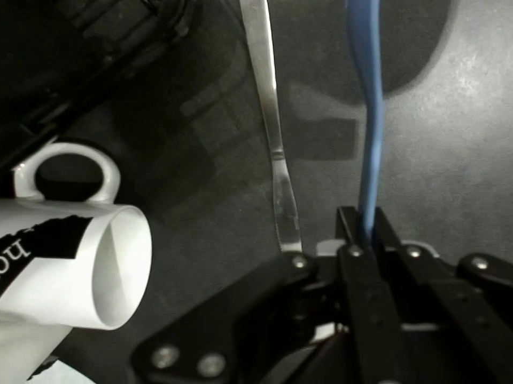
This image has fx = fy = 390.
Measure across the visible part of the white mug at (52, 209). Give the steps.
Physical size ≈ 12.8 cm
Opposite edges: (43, 324), (58, 142)
Apparent size = √((58 - 43)² + (324 - 142)²) = 183 px
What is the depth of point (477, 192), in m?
0.286
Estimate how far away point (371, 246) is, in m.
0.140
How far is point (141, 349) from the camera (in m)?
0.084
